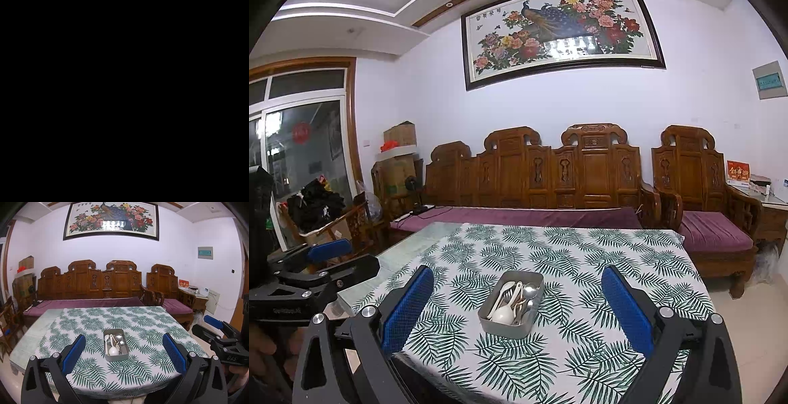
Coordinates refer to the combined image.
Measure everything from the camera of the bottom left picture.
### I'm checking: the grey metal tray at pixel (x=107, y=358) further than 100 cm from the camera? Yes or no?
no

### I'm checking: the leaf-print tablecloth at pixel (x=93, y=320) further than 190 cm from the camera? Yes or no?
no

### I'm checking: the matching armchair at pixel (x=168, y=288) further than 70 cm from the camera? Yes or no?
yes

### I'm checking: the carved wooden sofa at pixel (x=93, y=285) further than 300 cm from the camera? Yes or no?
no

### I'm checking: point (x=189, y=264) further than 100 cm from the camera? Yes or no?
yes

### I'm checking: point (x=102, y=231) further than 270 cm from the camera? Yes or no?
no

